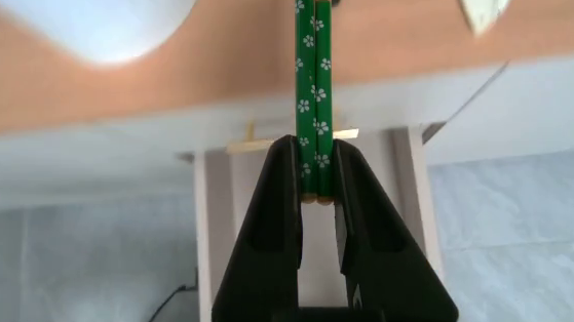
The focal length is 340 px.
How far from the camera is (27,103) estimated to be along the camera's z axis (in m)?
0.270

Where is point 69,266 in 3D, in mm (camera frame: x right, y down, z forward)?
(-677, 328, 1043)

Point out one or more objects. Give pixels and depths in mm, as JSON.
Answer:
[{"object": "paired green flower-printed wooden chopsticks", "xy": [311, 56], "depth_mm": 124}]

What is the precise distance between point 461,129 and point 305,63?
397mm

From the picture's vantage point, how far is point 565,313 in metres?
0.871

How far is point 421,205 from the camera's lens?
456mm

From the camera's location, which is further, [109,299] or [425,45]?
[109,299]

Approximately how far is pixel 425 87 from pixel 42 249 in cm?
123.6

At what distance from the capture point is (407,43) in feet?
0.762

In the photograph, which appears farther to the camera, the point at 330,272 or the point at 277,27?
the point at 330,272

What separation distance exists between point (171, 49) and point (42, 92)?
11.3 cm

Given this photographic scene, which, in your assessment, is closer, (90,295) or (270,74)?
(270,74)

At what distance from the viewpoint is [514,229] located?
0.898m

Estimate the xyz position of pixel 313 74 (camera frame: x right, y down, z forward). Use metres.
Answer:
(0.010, -0.032, 0.124)

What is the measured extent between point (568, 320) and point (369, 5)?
106.5 centimetres

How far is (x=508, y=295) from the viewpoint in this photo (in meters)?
0.893

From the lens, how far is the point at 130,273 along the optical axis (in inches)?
39.71

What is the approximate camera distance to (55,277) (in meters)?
1.053
